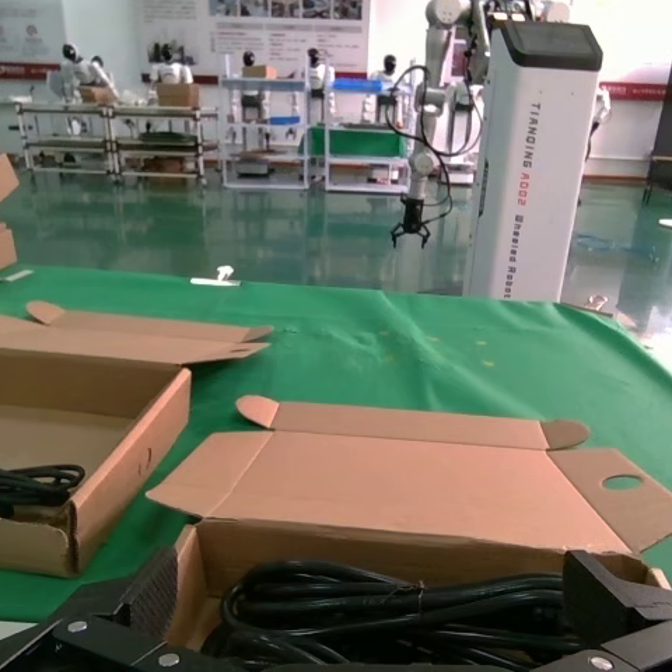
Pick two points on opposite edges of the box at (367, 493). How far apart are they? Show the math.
Actual size ≈ 36.1 cm
Opposite edges: (160, 502), (654, 481)
Size in pixels = √((654 - 160)² + (502 - 481)²) = 494 px
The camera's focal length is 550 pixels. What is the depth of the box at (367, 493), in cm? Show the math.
Distance from the camera = focal length × actual size / size in pixels = 550 × 36.1 / 494 = 40.2 cm
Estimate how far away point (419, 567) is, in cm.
32.6
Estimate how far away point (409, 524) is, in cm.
33.8
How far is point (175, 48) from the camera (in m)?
4.823
